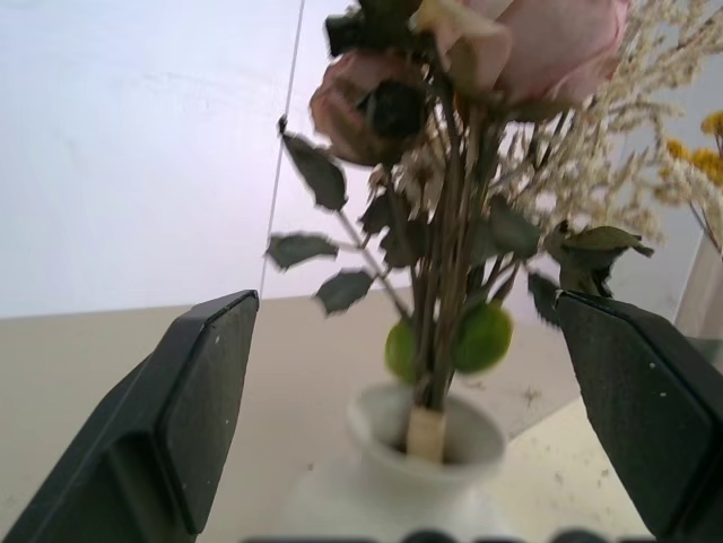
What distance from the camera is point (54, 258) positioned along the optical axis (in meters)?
0.471

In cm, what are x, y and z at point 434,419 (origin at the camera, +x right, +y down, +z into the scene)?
(2.7, 5.3, 16.4)

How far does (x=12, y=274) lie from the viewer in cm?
44.8

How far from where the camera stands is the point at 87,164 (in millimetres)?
467

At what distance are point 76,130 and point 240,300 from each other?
1.540ft

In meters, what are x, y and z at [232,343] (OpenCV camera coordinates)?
(-0.025, 0.013, 0.087)

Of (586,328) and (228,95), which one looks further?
(228,95)

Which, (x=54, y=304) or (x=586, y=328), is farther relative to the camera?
(x=54, y=304)

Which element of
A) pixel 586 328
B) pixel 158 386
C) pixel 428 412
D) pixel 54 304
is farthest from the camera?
pixel 54 304

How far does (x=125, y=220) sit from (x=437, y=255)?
46.5 cm

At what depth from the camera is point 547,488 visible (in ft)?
1.105

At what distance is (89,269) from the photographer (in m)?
0.499

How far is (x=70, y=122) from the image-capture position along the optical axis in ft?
1.463

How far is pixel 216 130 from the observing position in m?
0.552

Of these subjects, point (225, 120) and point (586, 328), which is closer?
point (586, 328)

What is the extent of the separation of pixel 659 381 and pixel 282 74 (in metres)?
0.614

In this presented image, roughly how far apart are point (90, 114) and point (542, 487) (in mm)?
545

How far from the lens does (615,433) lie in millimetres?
80

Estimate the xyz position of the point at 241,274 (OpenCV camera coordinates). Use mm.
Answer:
(-172, 0, 637)

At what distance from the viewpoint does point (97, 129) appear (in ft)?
1.521

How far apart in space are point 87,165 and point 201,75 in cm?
16.6

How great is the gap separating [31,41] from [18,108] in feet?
0.203

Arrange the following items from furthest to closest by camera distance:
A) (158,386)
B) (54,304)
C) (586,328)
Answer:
1. (54,304)
2. (586,328)
3. (158,386)
